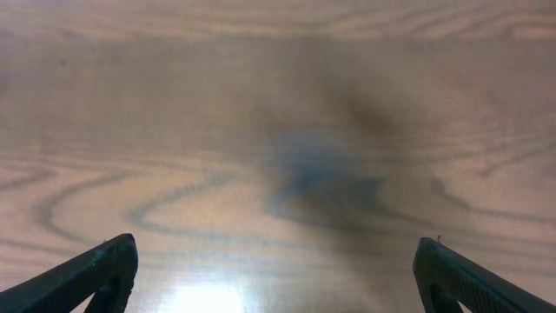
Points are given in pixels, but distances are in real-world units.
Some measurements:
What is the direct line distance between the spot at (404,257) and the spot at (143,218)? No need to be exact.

258 mm

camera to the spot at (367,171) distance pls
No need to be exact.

295 mm

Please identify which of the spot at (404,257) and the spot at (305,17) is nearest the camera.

the spot at (404,257)

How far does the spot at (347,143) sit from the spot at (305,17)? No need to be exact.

176 mm

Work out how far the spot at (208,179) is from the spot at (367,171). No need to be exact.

166 mm

